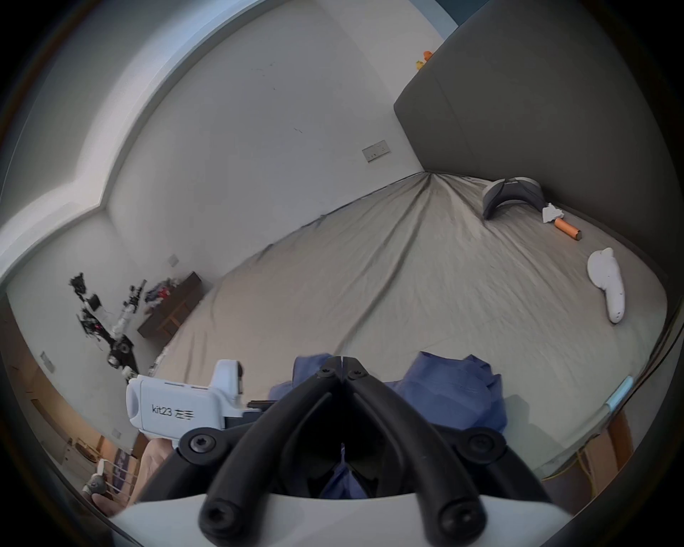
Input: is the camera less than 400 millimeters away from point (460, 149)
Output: Nope
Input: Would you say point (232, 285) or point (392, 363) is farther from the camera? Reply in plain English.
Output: Point (232, 285) is more distant.
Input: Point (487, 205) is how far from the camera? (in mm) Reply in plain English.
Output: It's 378 millimeters away.
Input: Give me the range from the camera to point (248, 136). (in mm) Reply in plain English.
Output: The camera is 1141 millimeters from point (248, 136).
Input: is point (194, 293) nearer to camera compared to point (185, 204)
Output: Nope
